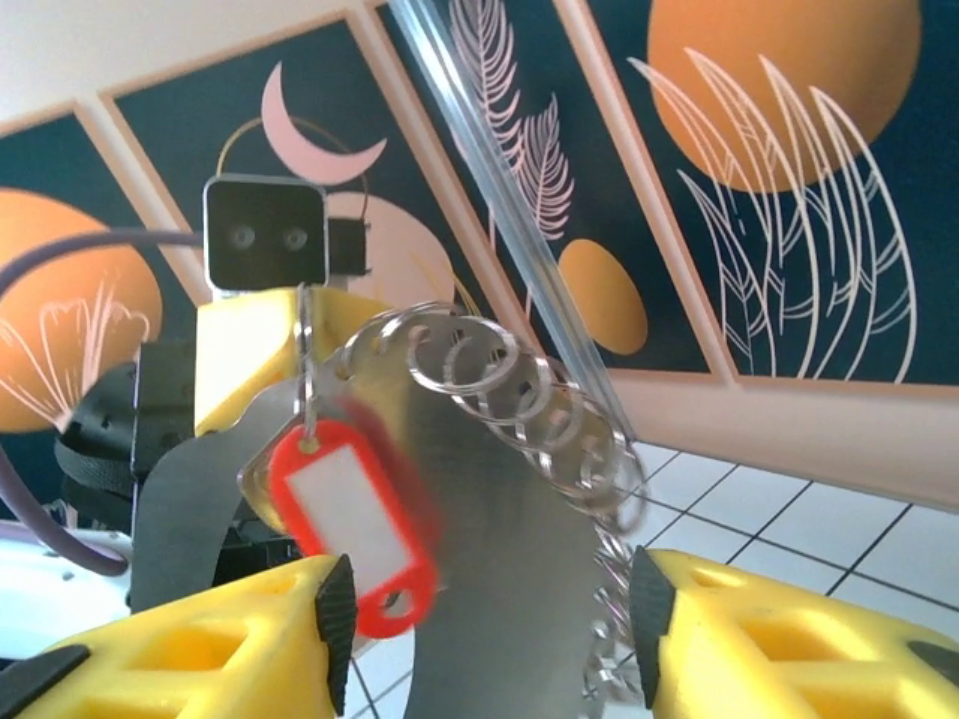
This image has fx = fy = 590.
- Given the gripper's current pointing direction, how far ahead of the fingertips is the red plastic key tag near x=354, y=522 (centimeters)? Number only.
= 2.8
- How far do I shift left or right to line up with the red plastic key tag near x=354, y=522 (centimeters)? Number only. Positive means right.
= -2.8
